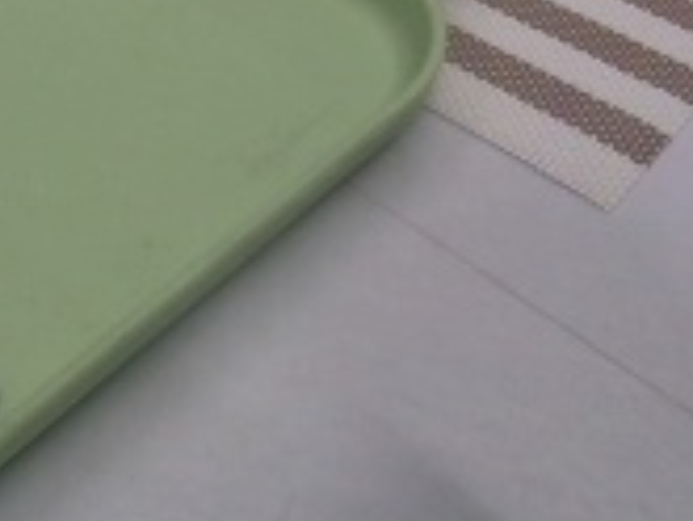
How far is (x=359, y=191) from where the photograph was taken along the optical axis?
0.19 m

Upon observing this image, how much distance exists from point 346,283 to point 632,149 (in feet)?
0.23

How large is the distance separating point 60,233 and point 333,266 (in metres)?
0.05

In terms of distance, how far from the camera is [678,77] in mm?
211

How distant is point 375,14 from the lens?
0.21 meters

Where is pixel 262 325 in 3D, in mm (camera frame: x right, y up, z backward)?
(-16, -12, -169)

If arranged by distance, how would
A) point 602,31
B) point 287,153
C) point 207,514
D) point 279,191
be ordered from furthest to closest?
point 602,31 > point 287,153 > point 279,191 > point 207,514

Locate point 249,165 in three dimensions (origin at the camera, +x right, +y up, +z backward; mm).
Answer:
(-20, 20, -190)

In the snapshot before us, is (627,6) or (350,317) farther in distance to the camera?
(627,6)

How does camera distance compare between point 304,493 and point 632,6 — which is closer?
point 304,493

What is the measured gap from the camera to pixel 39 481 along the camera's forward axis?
0.15 metres

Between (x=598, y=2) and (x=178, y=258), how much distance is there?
0.407ft

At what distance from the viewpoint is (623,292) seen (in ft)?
0.58

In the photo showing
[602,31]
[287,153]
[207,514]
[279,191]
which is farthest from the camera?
[602,31]

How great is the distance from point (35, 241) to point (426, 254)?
0.252 feet

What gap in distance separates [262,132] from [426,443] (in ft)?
0.25

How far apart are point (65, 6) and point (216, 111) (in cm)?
5.4

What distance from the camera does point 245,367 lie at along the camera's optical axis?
0.539 feet

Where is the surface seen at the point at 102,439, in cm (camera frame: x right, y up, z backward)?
(-4.1, -3.0, -15.6)

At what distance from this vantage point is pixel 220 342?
0.17m

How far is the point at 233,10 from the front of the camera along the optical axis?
217 millimetres

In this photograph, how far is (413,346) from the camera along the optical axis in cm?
16.9

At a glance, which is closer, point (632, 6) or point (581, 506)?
point (581, 506)
